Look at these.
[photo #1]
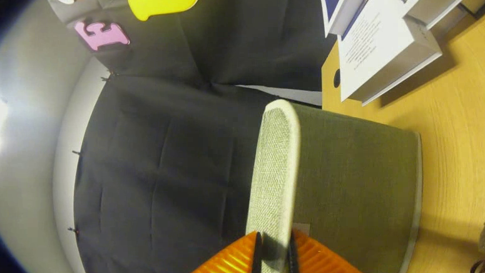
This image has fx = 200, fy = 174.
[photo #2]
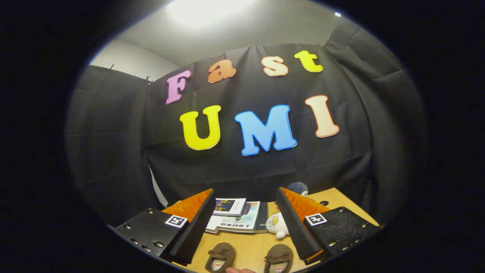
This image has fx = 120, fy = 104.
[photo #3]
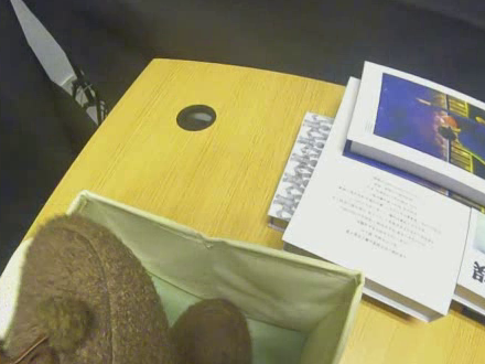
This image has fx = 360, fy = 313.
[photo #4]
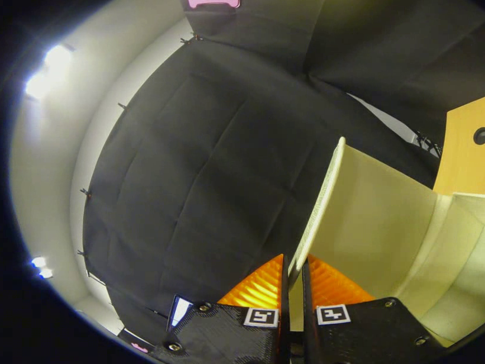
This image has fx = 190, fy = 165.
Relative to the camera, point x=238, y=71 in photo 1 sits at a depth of 91.1 cm.
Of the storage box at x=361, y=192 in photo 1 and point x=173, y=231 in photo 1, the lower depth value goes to the storage box at x=361, y=192 in photo 1.
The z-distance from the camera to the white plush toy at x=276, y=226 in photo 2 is 34.9 cm.
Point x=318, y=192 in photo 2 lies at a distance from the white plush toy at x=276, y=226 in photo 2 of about 43.7 cm.
